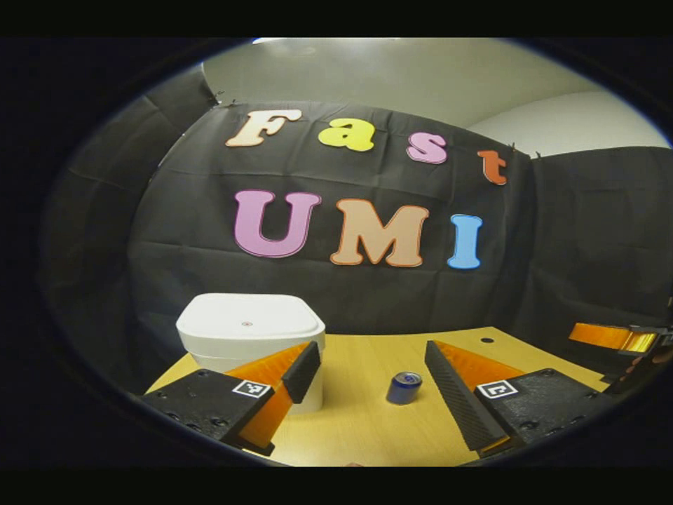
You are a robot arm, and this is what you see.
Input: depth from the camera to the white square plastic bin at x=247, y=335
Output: Approx. 24.9cm.
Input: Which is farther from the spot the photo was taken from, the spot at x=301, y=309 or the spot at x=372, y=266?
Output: The spot at x=372, y=266.
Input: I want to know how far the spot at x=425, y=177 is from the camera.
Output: Approx. 80.5cm.
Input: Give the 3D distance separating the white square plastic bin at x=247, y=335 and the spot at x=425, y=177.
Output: Approx. 87.0cm.
